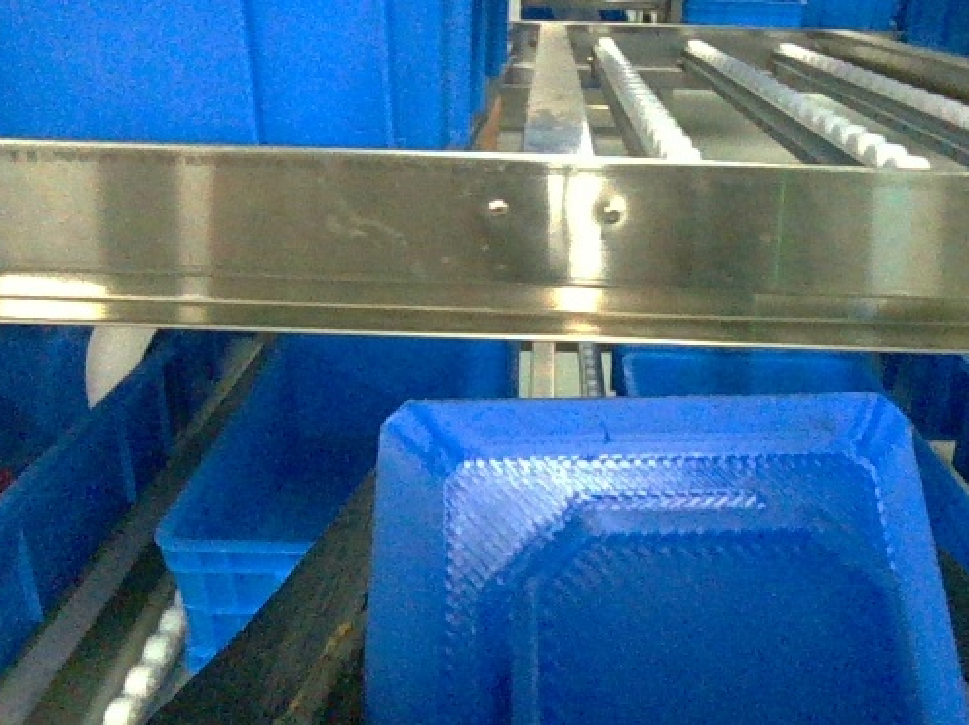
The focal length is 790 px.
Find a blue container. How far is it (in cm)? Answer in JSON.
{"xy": [578, 552], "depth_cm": 6.1}
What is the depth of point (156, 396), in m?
1.03
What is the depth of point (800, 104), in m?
0.77
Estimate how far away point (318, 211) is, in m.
0.37
